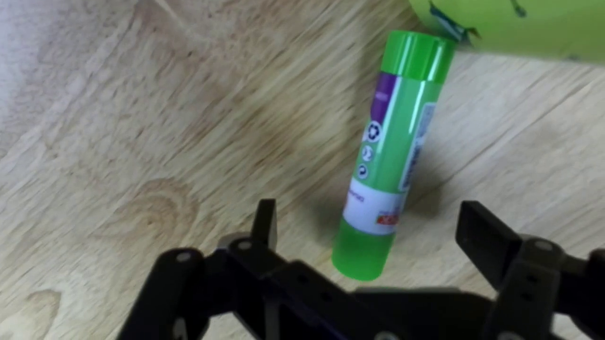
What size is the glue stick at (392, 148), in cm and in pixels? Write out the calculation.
True span ≈ 10.7 cm
Endpoints: (359, 279), (423, 34)
Span in pixels = √((423 - 359)² + (279 - 34)²) = 253 px
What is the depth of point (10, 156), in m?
0.16
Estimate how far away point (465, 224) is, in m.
0.15
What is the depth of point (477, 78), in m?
0.15
